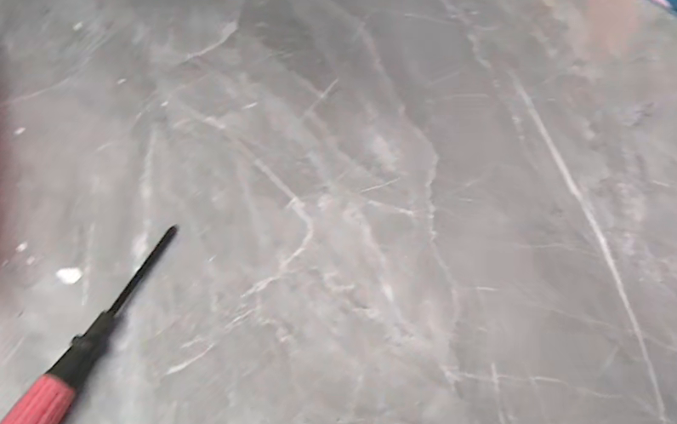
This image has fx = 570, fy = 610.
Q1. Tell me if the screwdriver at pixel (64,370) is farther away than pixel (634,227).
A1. no

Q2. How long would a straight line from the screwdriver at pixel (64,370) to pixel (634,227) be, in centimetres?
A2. The screwdriver at pixel (64,370) and pixel (634,227) sit about 37.9 cm from each other.

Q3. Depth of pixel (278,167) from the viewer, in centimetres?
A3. Pixel (278,167) sits 42.0 cm from the camera.

